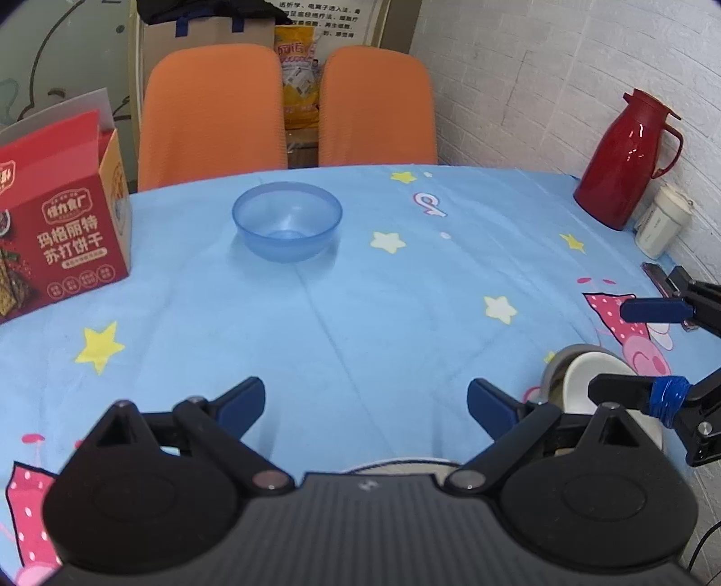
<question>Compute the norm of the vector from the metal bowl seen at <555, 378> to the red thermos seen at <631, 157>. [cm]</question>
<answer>roughly 54.3 centimetres</answer>
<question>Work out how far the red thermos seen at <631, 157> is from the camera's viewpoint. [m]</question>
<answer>The depth is 0.452 metres.</answer>
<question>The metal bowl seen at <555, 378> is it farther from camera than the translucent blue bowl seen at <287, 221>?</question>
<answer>No.</answer>
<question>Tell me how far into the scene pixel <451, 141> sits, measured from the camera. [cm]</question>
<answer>Estimated at 106.3 centimetres.</answer>
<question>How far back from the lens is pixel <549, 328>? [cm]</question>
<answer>It's roughly 30.9 centimetres from the lens.</answer>
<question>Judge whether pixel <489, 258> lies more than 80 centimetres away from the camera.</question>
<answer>No.</answer>
